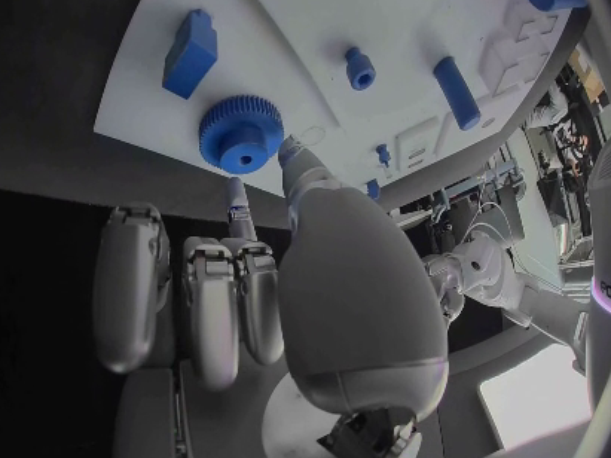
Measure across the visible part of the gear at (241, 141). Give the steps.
Actual size ≈ 4.8 cm
Opposite edges: (241, 95), (241, 174)
Size in the image = 174 - 95 = 79 px
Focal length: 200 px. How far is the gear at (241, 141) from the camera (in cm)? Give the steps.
Distance = focal length · actual size / size in the image = 200 · 4.8 / 79 = 12.2 cm
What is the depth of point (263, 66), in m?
0.10
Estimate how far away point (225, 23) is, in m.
0.07
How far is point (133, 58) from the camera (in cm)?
6.7
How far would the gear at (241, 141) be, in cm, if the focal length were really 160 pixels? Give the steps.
Distance = focal length · actual size / size in the image = 160 · 4.8 / 79 = 9.7 cm
